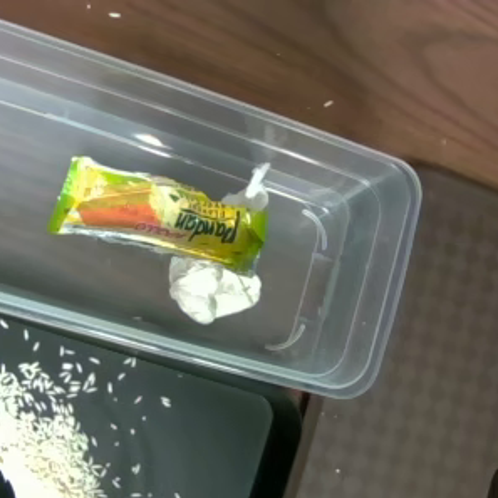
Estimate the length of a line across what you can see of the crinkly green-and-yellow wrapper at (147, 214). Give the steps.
Actual span ≈ 13.1 cm
Edges: (62, 193), (262, 243)
Span in pixels = √((262 - 62)² + (243 - 193)²) = 206 px
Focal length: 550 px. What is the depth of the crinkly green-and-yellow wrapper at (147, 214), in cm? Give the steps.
Distance from the camera = focal length · actual span / span in pixels = 550 · 13.1 / 206 = 35.0 cm
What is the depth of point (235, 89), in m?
0.39
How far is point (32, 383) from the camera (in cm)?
35.2
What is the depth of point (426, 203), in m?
0.41
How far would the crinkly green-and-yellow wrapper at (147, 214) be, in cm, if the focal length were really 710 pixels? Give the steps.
Distance from the camera = focal length · actual span / span in pixels = 710 · 13.1 / 206 = 45.2 cm
